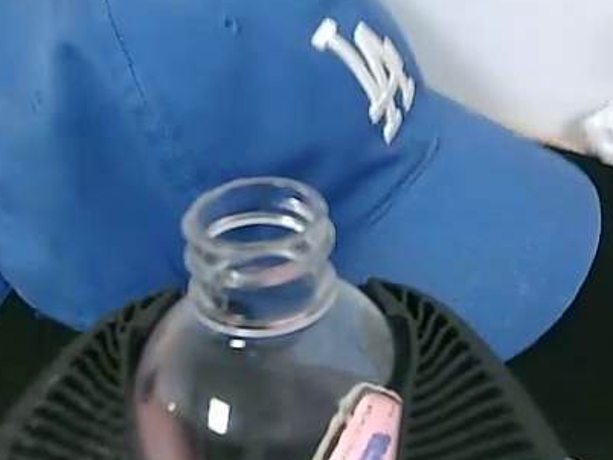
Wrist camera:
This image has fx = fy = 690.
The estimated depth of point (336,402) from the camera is 10.4 cm.
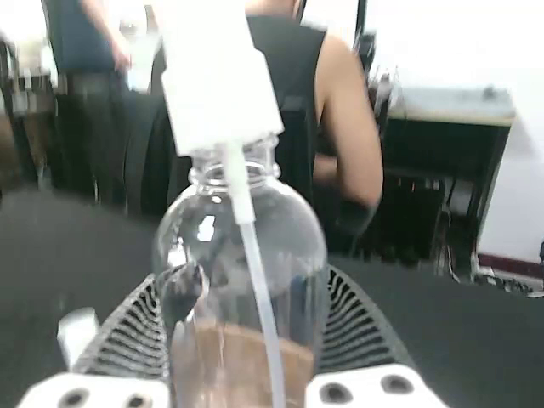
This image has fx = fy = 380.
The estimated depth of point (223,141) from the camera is 8.8 cm.
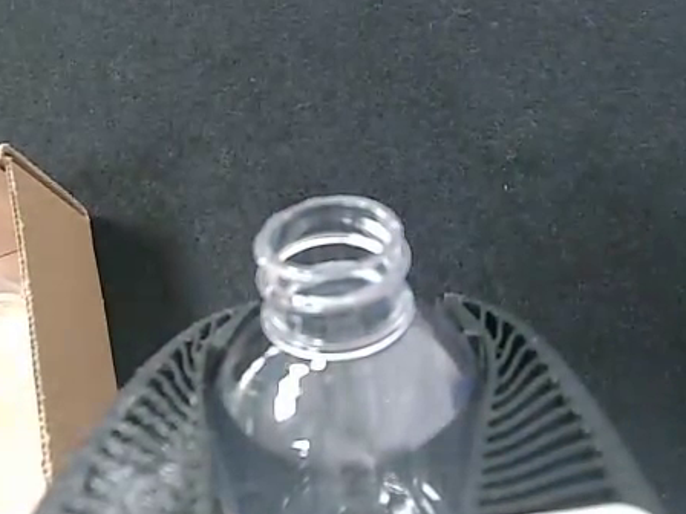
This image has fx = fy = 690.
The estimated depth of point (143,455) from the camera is 11.3 cm.
